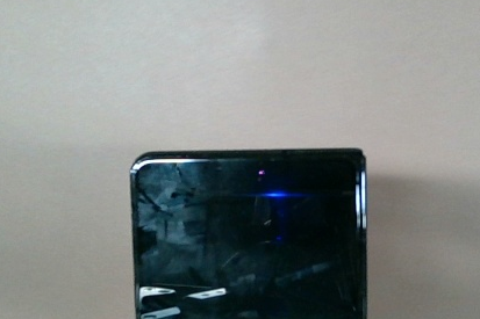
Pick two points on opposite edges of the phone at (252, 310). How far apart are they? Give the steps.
Physical span ≈ 6.7 cm
Edges: (136, 310), (365, 310)
Span in the image = 365 − 136 = 229 px
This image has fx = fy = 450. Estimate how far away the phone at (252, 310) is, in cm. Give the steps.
Depth = focal length × physical span ÷ span in the image = 450 × 6.7 ÷ 229 = 13.2 cm
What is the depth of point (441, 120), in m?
0.241
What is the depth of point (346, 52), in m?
0.237
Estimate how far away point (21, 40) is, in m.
0.242
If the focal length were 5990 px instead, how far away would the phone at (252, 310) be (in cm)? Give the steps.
Depth = focal length × physical span ÷ span in the image = 5990 × 6.7 ÷ 229 = 175.3 cm
